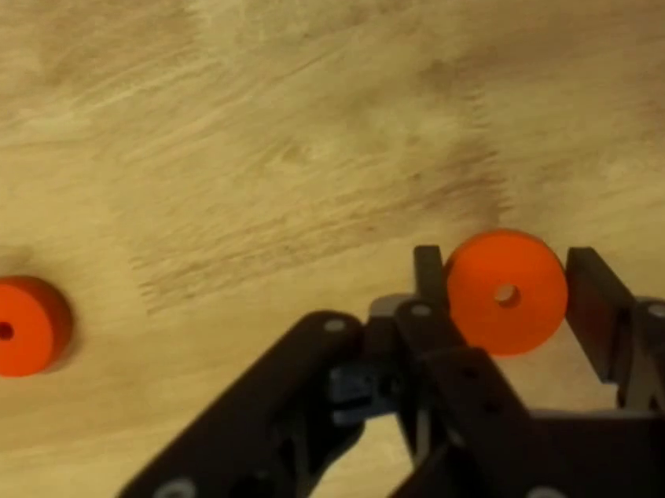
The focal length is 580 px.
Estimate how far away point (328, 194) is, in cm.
19.6
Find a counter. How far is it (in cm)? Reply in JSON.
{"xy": [287, 129], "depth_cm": 19.4}
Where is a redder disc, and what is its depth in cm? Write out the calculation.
Pixel: (23, 325)
Endpoints: (16, 276), (16, 377)
Apparent size = 377 − 276 = 101 px
Real size ≈ 3.7 cm
Distance from the camera = focal length × real size ÷ apparent size = 580 × 3.7 ÷ 101 = 21.2 cm
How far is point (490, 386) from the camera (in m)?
0.093
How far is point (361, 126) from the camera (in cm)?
19.2
